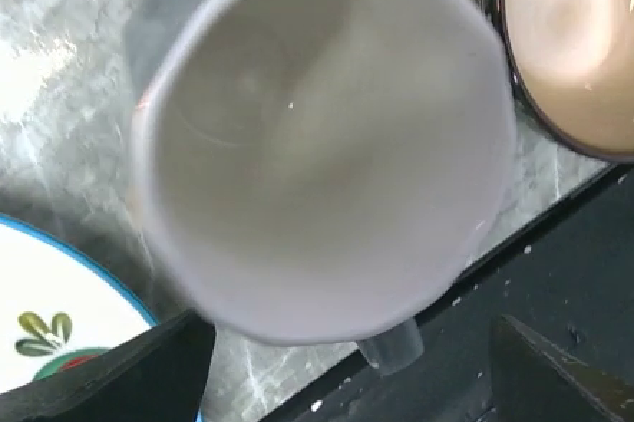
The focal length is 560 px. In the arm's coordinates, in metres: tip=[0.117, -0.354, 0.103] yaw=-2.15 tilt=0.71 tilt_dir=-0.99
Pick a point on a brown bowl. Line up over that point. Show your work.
Brown bowl: pixel (633, 16)
Going straight down, the gripper lands at: (289, 250)
Offset right in the image ~ 0.143 m
Offset up in the image ~ 0.096 m
Image right, in the arm's axes = (cos(yaw), sin(yaw)) = (cos(-2.15), sin(-2.15)) = (-0.547, -0.837)
Image up, in the arm's axes = (-sin(yaw), cos(yaw)) = (0.837, -0.547)
Move = offset right * image right + offset up * image up = 0.143 * (-0.547, -0.837) + 0.096 * (0.837, -0.547) = (0.002, -0.172) m
Goal = tip + move = (0.117, -0.354) + (0.002, -0.172) = (0.119, -0.526) m
Length of the move = sqrt(0.002**2 + (-0.172)**2) = 0.172 m
Already lined up (within 0.02 m)? 0.172 >= 0.02, so no
